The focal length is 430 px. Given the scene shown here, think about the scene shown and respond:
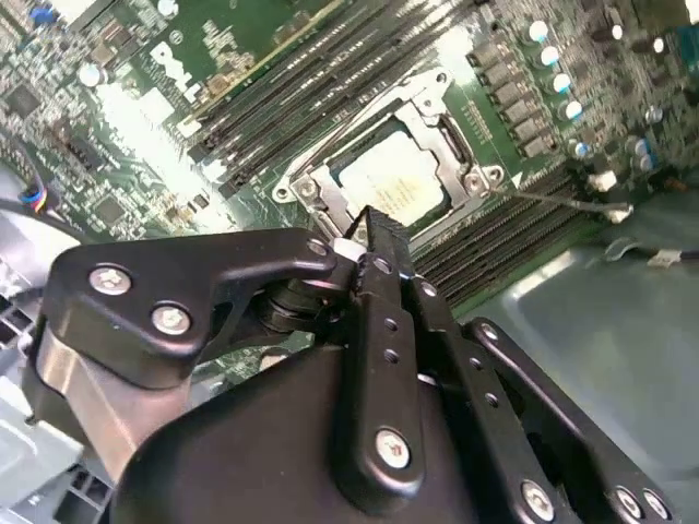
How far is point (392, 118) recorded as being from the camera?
0.683ft

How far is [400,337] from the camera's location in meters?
0.094

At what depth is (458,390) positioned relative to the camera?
3.48 inches

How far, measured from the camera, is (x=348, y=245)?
142 millimetres

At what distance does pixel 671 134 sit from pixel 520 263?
0.102m

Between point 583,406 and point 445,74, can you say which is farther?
point 445,74

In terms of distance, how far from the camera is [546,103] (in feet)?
0.703

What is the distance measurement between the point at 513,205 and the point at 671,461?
0.440 feet

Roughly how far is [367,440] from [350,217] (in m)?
0.166

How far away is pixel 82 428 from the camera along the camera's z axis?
7.1 cm

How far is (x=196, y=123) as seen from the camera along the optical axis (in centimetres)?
18.8

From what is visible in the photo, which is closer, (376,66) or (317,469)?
(317,469)

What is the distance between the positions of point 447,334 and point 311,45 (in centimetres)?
15.1

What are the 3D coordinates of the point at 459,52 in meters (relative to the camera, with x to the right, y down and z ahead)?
(0.052, -0.097, 0.202)

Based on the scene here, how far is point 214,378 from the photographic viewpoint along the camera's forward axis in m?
0.281

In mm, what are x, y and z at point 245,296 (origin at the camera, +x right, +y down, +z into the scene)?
(-23, 9, 99)

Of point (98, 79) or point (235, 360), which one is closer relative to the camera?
point (98, 79)

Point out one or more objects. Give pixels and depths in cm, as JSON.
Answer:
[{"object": "cpu", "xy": [395, 181], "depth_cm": 21.6}]
